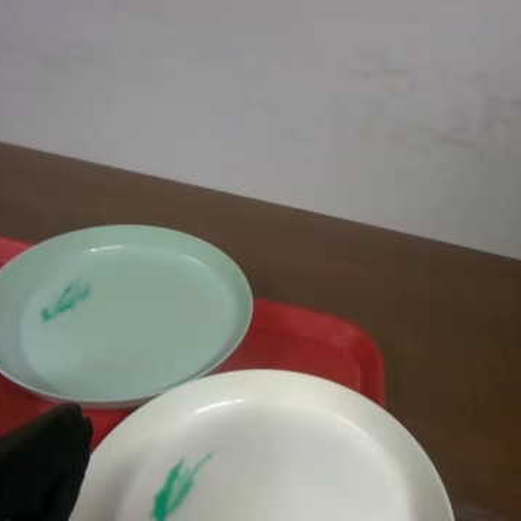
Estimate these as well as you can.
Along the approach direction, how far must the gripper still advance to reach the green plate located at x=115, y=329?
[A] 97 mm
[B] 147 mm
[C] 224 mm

C

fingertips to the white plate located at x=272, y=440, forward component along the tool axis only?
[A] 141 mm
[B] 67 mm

A

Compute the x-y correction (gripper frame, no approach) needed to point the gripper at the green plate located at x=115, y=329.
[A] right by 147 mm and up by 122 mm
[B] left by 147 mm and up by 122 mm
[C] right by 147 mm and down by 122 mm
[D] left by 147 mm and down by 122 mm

D

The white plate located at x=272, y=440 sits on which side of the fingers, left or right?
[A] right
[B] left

B

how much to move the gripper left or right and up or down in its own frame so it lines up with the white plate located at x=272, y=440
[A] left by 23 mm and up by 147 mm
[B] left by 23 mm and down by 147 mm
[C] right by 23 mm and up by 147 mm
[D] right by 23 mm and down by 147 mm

B

